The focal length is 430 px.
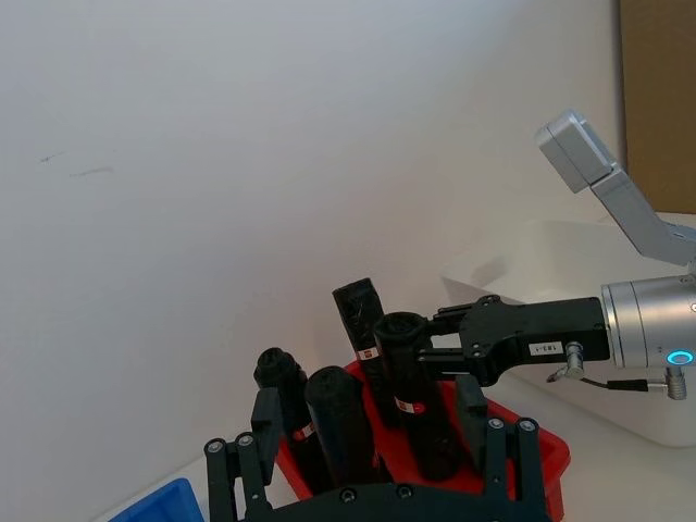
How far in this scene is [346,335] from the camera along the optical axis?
58.2 centimetres

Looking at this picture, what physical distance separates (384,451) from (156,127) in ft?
1.331

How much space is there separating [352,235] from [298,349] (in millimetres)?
163

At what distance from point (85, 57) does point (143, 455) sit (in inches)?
16.48

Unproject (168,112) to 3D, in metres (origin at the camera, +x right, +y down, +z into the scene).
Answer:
(-0.188, -0.146, 0.439)

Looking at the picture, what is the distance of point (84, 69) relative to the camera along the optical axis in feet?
1.311

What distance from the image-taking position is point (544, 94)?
2.241 ft

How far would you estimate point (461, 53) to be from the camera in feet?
1.959

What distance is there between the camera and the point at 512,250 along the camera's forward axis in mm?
599

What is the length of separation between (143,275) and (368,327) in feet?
0.795

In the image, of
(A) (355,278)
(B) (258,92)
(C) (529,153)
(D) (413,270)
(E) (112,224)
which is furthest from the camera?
(C) (529,153)

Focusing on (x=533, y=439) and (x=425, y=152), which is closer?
(x=533, y=439)

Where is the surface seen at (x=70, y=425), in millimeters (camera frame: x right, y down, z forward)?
(-287, 176, 435)

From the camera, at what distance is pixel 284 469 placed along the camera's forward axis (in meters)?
0.371

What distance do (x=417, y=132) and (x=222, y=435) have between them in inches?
18.29

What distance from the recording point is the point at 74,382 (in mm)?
432

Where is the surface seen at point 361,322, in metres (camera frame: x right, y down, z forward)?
(0.012, 0.070, 0.440)

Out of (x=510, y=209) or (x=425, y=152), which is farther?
(x=510, y=209)

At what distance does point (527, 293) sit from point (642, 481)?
0.997 ft

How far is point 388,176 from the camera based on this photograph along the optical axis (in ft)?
1.884

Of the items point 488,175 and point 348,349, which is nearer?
point 348,349

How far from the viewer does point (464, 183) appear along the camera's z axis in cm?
63.6

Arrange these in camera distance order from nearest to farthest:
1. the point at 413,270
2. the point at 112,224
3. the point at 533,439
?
the point at 533,439
the point at 112,224
the point at 413,270
